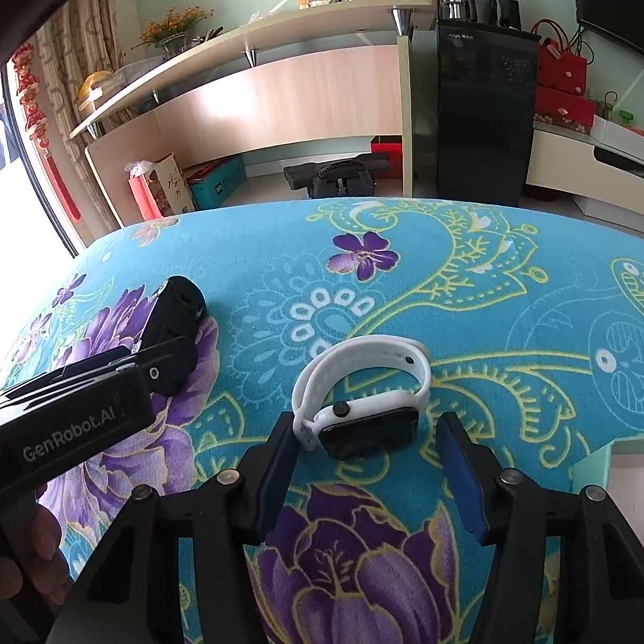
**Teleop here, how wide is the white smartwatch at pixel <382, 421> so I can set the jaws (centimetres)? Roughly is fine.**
5 centimeters

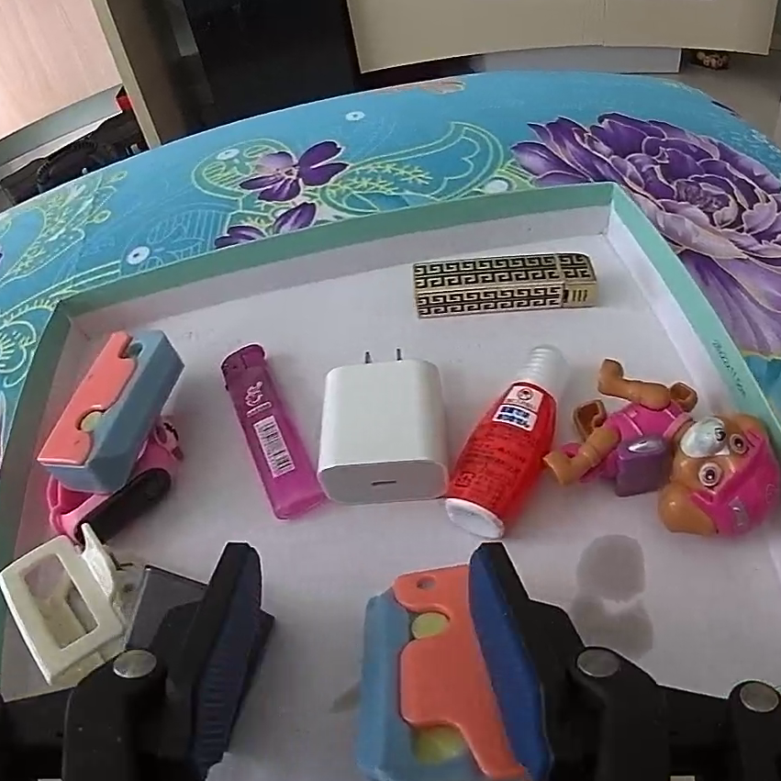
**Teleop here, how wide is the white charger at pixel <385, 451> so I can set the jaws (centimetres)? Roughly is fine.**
4 centimeters

